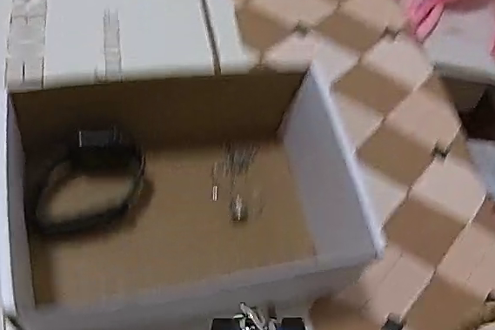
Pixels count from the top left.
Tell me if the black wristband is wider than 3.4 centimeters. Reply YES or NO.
YES
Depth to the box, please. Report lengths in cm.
30.5
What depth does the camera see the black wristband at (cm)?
29.7
